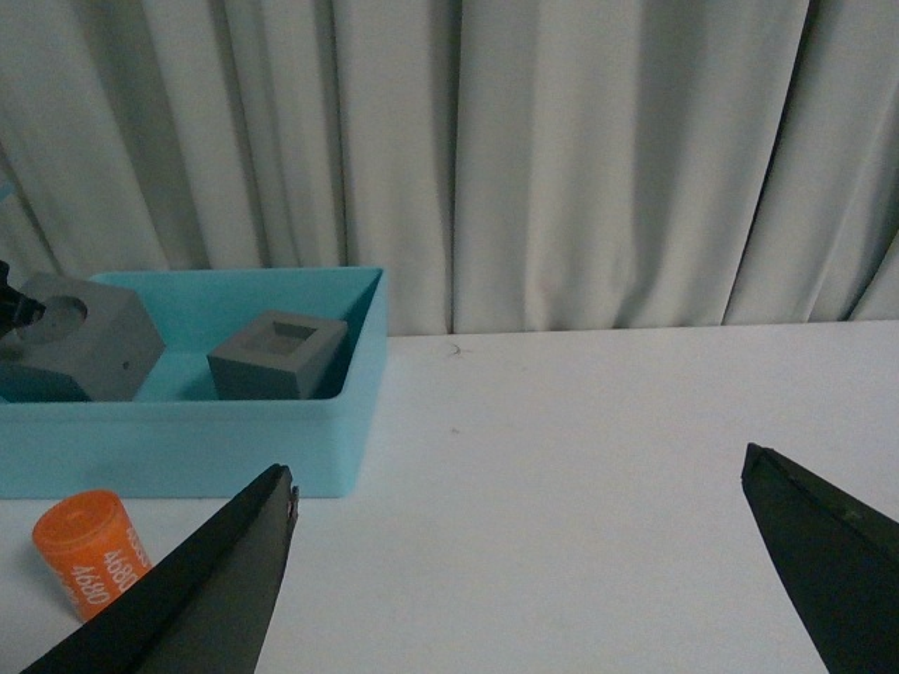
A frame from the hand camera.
Q1. A crop window is centered on the square-recess cube at x=276, y=358. To re-center it on the orange cylinder at x=86, y=537, which way should it slide, right or left?
A1. Left.

Q2. Bucketing x into two bins where bin 0 is the right half, which does the square-recess cube at x=276, y=358 fall in, column 0 or column 1?
A2. Column 1.

Q3. Suppose a sheet of paper hides the photo's left half. Would most of the orange cylinder at x=86, y=537 be hidden?
A3. Yes.

